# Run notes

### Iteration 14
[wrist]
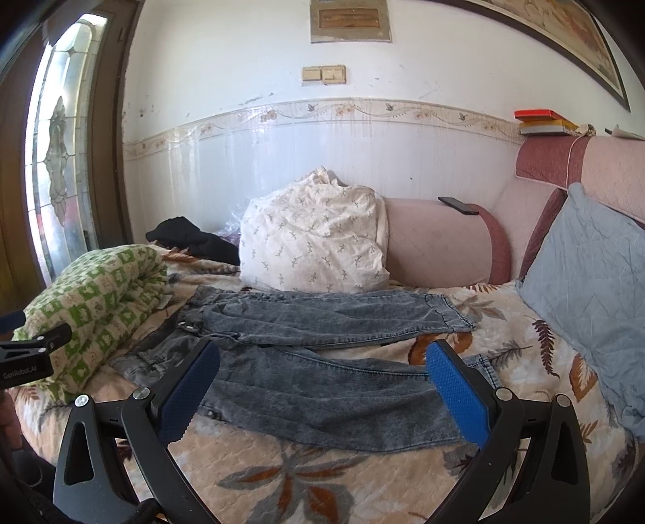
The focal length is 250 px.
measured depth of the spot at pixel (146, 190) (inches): 40.5
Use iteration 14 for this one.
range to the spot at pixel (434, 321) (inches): 18.4

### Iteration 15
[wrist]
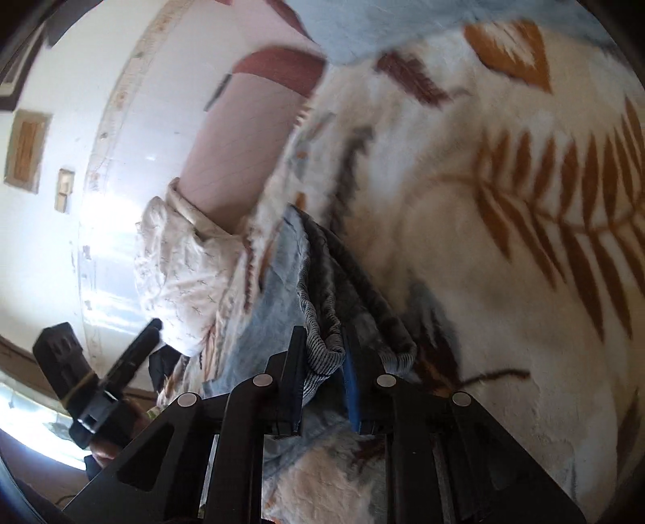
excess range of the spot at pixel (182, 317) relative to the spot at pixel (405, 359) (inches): 15.5
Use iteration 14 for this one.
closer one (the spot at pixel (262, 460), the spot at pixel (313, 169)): spot at pixel (262, 460)

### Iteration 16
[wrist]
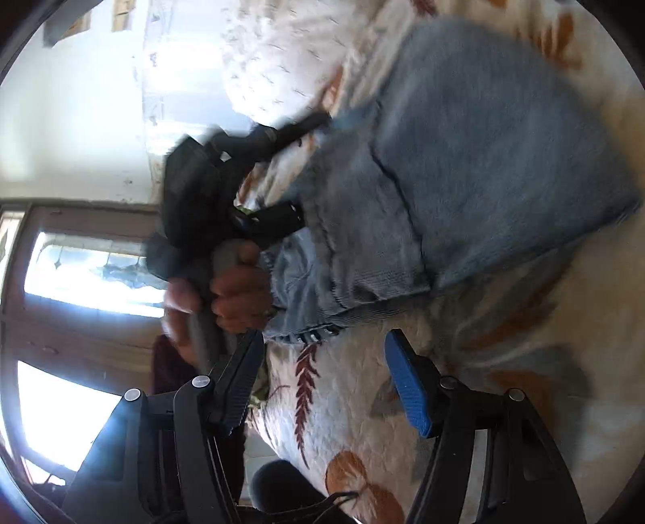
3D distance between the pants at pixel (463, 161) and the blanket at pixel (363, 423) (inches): 7.9
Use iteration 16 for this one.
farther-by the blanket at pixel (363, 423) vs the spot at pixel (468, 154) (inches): 3.2
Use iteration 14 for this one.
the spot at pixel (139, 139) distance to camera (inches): 36.2
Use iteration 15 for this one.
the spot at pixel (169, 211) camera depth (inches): 20.1
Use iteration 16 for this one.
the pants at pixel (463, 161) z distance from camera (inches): 3.9
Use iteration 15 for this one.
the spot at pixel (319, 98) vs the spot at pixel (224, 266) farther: spot at pixel (224, 266)
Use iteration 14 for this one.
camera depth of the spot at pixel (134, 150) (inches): 37.0
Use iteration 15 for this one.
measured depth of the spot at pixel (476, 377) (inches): 3.6
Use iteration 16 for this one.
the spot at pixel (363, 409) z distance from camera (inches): 7.1
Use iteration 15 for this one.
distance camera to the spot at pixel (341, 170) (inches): 9.4
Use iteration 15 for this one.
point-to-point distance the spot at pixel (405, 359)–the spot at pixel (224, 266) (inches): 17.7
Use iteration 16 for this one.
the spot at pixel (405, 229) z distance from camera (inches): 5.3
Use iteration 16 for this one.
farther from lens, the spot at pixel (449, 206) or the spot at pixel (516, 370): spot at pixel (449, 206)
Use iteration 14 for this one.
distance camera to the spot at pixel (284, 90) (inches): 30.9
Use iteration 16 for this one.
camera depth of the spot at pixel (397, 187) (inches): 5.4
